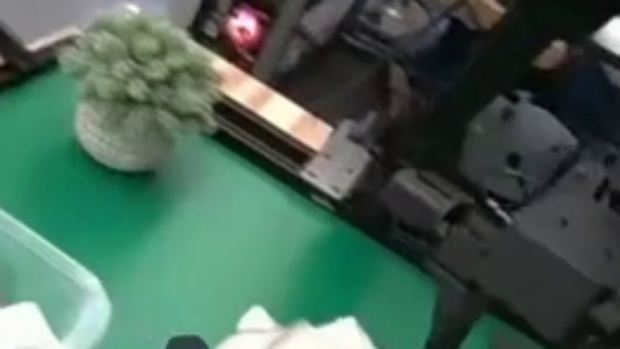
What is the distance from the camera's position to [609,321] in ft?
0.98

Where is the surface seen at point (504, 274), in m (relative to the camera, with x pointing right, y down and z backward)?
(0.077, 0.040, -0.306)

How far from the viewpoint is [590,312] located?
0.29m

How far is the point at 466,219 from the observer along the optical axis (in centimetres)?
36.5

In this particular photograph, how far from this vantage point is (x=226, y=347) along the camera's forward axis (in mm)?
576

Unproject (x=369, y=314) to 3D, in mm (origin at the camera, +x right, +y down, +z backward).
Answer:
(56, 135, -731)

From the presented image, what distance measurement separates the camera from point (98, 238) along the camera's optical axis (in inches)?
25.17

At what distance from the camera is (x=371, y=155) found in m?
0.93

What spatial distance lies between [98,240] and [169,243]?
0.219ft

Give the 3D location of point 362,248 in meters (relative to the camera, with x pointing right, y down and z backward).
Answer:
(0.054, 0.079, -0.817)

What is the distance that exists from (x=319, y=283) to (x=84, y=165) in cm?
24.8

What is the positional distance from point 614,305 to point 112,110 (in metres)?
0.49

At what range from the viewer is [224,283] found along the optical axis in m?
0.67

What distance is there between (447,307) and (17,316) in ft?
0.66

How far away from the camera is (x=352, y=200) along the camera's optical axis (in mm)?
848

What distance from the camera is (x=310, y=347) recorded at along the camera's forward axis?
1.824ft
